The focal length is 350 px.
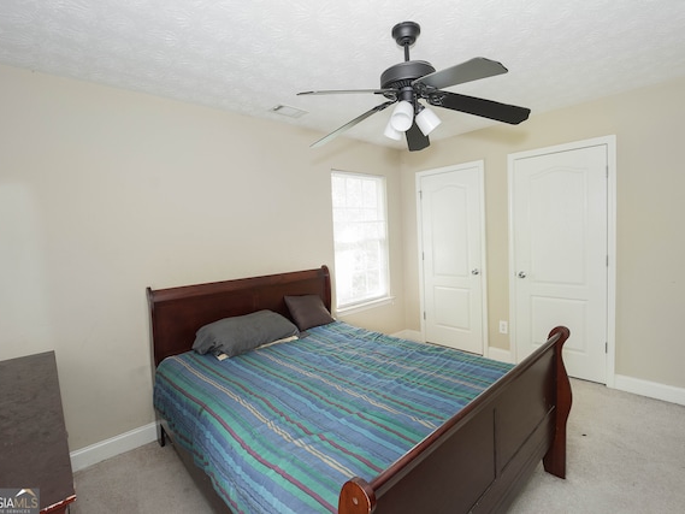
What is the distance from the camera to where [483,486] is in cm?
142

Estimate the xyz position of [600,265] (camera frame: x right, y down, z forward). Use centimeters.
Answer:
(224, 7, 302)

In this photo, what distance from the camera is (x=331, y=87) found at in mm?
2504

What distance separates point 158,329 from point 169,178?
3.62 ft

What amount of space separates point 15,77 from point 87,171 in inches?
23.6

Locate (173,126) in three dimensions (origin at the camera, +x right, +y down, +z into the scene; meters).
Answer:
(-1.26, -0.97, 2.66)

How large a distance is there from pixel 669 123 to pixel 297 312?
330 cm

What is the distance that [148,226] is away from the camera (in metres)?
2.55

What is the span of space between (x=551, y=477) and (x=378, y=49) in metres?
2.65

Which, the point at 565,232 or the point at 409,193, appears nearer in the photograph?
the point at 565,232

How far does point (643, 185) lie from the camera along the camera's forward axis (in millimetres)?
2793

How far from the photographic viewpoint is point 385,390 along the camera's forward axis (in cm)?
185

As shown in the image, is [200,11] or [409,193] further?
[409,193]

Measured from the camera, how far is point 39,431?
1.16 meters

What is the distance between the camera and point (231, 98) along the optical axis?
2641 mm

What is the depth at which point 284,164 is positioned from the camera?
331 cm

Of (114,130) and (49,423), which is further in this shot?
(114,130)

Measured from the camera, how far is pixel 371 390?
1859 millimetres

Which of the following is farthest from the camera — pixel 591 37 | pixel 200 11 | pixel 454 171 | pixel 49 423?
pixel 454 171

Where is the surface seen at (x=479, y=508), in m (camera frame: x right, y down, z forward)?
(0.55, 1.01, 1.40)

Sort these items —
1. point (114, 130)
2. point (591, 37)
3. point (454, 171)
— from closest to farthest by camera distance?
point (591, 37) → point (114, 130) → point (454, 171)

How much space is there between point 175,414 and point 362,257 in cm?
256

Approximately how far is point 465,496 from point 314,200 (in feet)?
9.13
